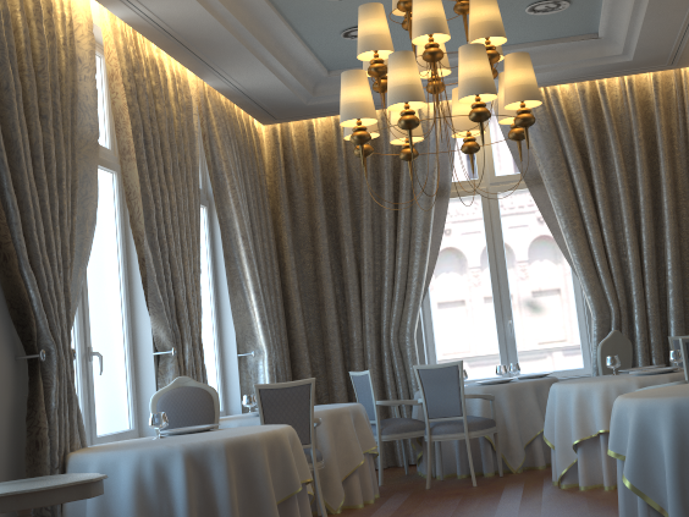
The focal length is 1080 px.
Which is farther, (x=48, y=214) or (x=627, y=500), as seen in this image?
(x=48, y=214)

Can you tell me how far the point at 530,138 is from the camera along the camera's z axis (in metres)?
12.2

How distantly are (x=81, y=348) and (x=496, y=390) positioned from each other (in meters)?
4.15

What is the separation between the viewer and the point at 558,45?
1129 cm

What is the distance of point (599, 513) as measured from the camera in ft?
24.2

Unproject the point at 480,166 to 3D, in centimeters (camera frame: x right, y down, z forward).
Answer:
(161, -109, 1274)

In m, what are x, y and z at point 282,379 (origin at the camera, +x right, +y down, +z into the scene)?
(-0.65, 1.28, 11.72)

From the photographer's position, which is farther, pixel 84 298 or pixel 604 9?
pixel 604 9

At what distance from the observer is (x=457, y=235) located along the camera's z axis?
19.2m

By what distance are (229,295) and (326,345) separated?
1635 mm

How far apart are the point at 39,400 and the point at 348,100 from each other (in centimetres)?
271

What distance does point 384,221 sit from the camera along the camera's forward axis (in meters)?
12.4

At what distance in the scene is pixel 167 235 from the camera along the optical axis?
30.2ft

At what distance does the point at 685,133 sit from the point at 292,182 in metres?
4.58

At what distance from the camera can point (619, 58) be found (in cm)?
1138

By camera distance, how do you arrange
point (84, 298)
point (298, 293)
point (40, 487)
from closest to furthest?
point (40, 487), point (84, 298), point (298, 293)

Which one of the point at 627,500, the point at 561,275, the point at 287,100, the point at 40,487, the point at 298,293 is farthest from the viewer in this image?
the point at 561,275

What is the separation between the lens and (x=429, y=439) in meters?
9.90

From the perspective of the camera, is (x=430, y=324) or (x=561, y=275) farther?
(x=561, y=275)

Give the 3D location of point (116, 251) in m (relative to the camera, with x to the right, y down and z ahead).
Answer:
(-1.89, -0.07, 9.15)

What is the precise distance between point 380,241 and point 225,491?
6.41 metres

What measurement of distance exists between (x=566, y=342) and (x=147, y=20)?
38.9 ft

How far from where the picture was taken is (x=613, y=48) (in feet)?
37.1
